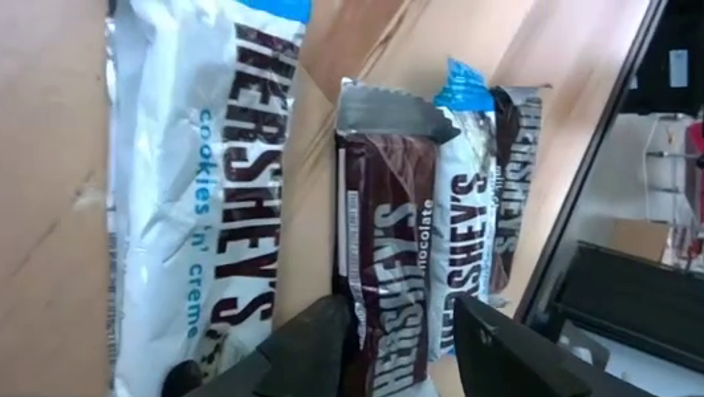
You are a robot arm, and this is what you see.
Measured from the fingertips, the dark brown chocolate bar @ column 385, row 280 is 1cm away.
